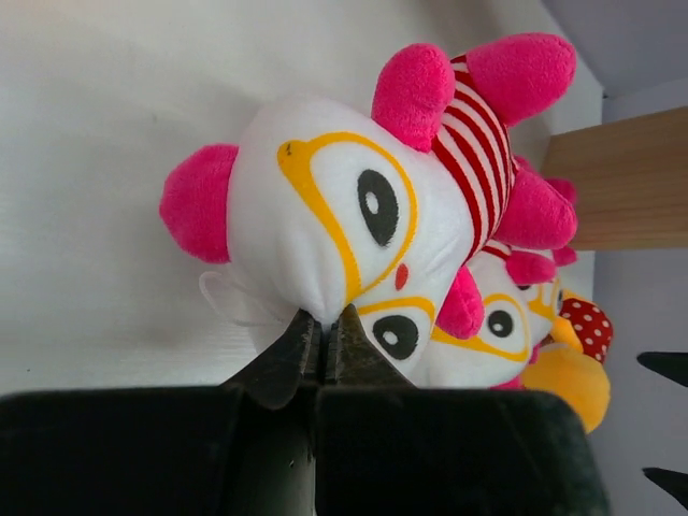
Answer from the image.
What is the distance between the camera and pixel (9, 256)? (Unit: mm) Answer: 184 millimeters.
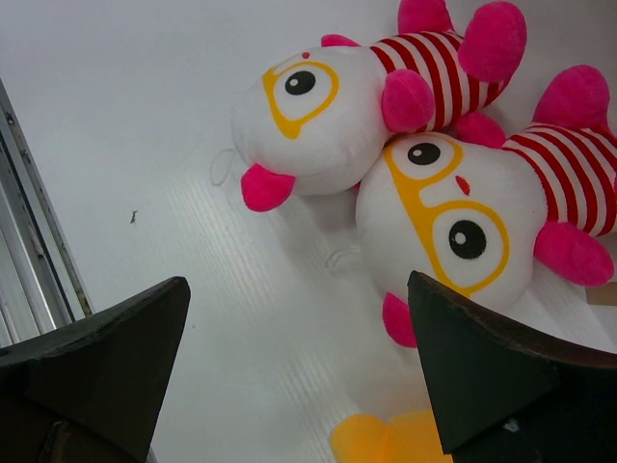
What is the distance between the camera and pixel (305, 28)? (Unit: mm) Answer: 341 millimeters.
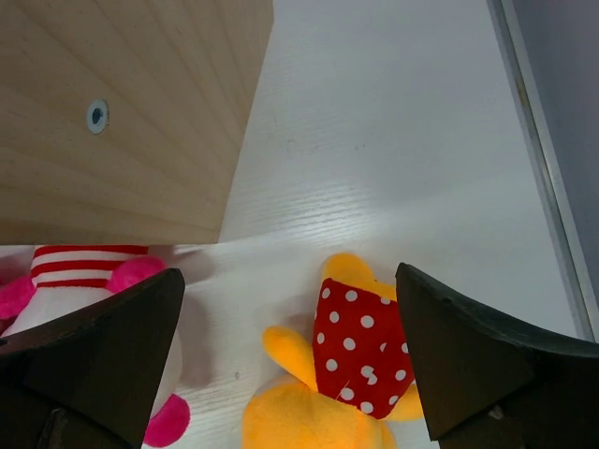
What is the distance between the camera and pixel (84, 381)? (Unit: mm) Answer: 82 millimeters.
